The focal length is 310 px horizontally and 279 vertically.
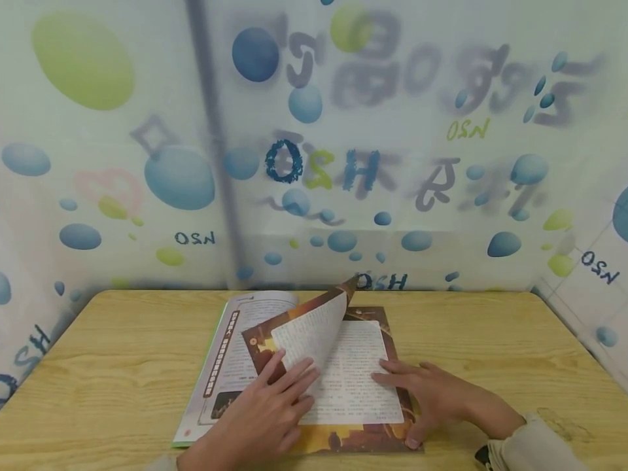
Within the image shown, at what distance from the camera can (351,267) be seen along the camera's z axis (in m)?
0.673

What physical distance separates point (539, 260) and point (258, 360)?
608 mm

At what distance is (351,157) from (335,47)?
0.172 m

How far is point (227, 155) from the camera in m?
0.510

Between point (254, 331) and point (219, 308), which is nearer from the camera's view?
point (254, 331)

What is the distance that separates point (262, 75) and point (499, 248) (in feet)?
1.849

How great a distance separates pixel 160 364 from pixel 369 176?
1.679 ft

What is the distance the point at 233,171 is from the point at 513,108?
18.26 inches

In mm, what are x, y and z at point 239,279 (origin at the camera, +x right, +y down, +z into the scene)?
(-167, 110, 698)

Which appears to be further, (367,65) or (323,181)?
(323,181)

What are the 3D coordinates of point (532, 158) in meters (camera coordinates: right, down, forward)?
(0.371, -0.146, 0.529)

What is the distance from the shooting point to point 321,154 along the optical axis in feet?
1.703

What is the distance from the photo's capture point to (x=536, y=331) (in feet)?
2.031

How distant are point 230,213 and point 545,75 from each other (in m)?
0.560

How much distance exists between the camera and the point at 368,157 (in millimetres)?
509

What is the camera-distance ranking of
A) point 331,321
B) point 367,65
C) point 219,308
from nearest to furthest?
1. point 367,65
2. point 331,321
3. point 219,308

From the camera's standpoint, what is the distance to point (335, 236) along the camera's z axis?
614 millimetres

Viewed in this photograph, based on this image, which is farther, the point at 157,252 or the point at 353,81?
the point at 157,252

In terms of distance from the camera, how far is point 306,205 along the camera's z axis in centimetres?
58.5

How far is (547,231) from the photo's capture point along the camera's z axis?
1.987 feet

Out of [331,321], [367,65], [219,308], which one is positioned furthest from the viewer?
[219,308]

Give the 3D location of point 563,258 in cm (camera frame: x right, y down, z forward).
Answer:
(51.4, 5.2, 64.1)

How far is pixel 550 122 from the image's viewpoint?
498mm
